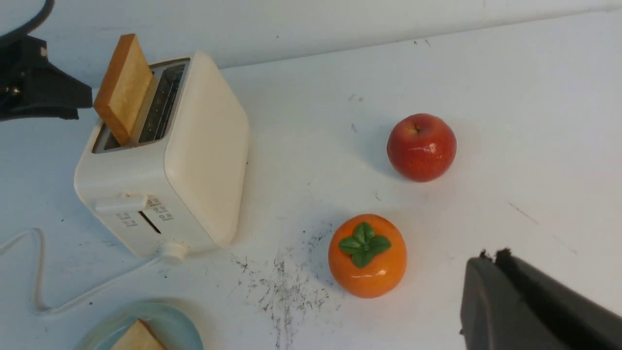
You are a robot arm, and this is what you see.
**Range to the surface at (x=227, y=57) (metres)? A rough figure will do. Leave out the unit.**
0.84

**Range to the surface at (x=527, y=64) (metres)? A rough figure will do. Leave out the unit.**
0.64

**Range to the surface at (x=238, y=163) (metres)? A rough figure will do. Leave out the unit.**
0.60

